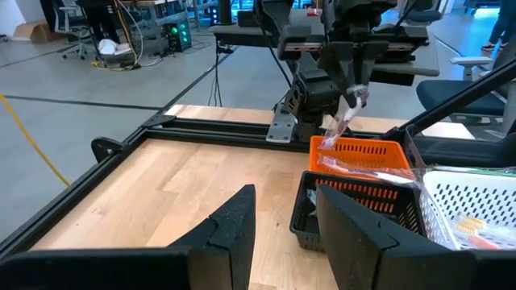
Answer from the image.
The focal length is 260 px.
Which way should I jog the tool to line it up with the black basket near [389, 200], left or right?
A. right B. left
A. right
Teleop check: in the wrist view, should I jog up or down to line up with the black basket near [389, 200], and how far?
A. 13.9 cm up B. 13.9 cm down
B. 13.9 cm down
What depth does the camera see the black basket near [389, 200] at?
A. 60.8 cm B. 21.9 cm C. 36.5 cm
C. 36.5 cm
